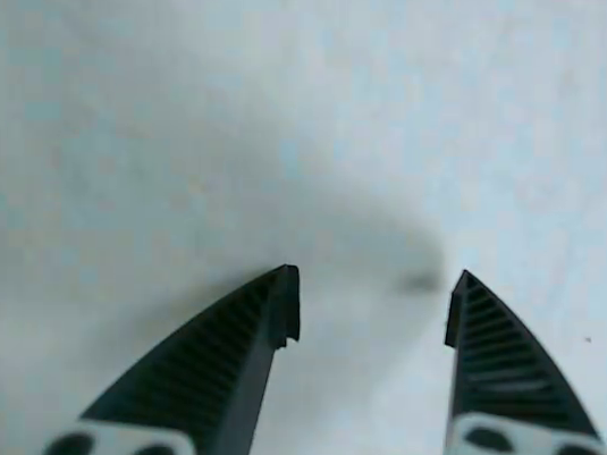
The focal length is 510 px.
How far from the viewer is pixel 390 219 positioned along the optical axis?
127mm

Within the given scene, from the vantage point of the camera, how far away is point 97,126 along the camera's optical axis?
119 mm

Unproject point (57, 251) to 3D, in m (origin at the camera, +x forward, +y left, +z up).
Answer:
(0.123, 0.057, -0.005)

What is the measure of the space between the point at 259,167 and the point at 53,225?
0.049 meters

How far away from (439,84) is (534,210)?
4.1 cm

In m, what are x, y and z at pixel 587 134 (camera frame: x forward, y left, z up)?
(0.126, -0.072, 0.023)

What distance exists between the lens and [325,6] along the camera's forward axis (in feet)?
0.386

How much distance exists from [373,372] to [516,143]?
0.069 m

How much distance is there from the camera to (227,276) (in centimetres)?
12.7

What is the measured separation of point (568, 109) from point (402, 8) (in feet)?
0.160

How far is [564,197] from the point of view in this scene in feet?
0.421

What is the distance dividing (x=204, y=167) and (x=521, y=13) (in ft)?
0.278

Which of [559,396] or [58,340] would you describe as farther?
[58,340]

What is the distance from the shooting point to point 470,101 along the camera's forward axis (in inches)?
4.84

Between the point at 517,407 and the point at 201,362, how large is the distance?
0.056 m

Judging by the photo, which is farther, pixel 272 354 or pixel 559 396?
pixel 272 354

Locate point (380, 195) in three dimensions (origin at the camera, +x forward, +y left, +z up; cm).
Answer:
(12.6, -1.9, 0.8)

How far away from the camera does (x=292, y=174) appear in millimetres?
124

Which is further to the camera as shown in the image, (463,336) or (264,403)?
(264,403)

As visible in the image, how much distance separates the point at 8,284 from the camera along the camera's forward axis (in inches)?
4.88

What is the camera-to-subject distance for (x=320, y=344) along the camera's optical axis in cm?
13.1
